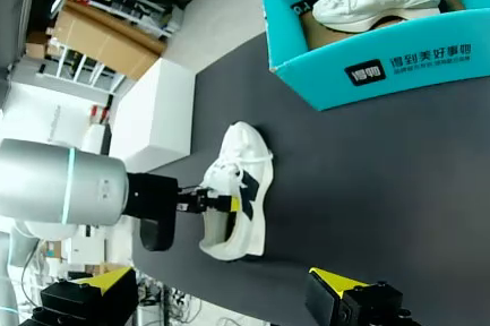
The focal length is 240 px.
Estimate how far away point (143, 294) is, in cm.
204.9
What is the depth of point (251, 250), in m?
0.462
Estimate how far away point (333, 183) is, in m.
0.383
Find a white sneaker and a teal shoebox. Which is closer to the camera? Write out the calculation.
White sneaker: at (240, 174), depth ≈ 45.7 cm
Teal shoebox: at (409, 59), depth ≈ 22.0 cm
Depths: 22.0 < 45.7
Closer: teal shoebox
